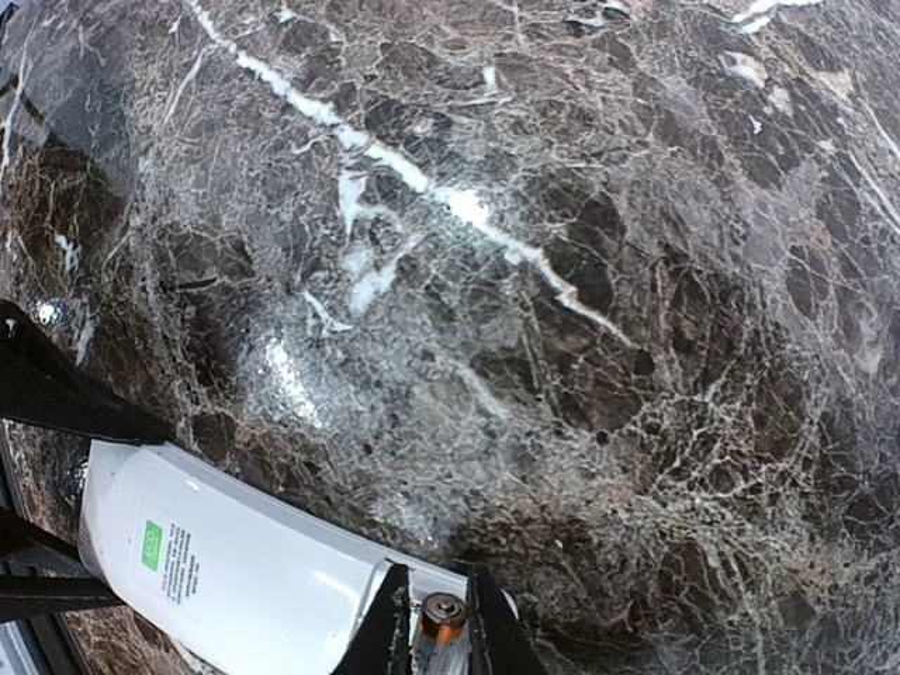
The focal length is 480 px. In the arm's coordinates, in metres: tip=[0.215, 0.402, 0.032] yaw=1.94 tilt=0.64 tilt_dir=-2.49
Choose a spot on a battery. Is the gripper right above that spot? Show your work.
Battery: at (447, 626)
Where the gripper would land: (455, 557)
Error right in the image ≈ 0.007 m
Error up in the image ≈ 0.001 m
Image right, in the arm's axes = (cos(yaw), sin(yaw)) = (cos(1.94), sin(1.94)) = (-0.361, 0.933)
Image up, in the arm's axes = (-sin(yaw), cos(yaw)) = (-0.933, -0.361)
Move = error right * image right + error up * image up = 0.007 * (-0.361, 0.933) + 0.001 * (-0.933, -0.361) = (-0.003, 0.006) m
New position = tip + move = (0.215, 0.402) + (-0.003, 0.006) = (0.212, 0.408) m
Length of the move = sqrt((-0.003)^2 + 0.006^2) = 0.007 m
Lined up (within 0.02 m)? 0.007 < 0.02, so yes
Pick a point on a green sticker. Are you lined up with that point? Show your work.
Green sticker: at (151, 533)
Where the gripper would land: (455, 557)
Error right in the image ≈ -0.086 m
Error up in the image ≈ 0.000 m
Image right, in the arm's axes = (cos(yaw), sin(yaw)) = (cos(1.94), sin(1.94)) = (-0.361, 0.933)
Image up, in the arm's axes = (-sin(yaw), cos(yaw)) = (-0.933, -0.361)
Move = error right * image right + error up * image up = -0.086 * (-0.361, 0.933) + 0.000 * (-0.933, -0.361) = (0.031, -0.080) m
New position = tip + move = (0.215, 0.402) + (0.031, -0.080) = (0.246, 0.322) m
Length of the move = sqrt(0.031^2 + (-0.080)^2) = 0.086 m
Lined up (within 0.02 m)? 0.086 >= 0.02, so no
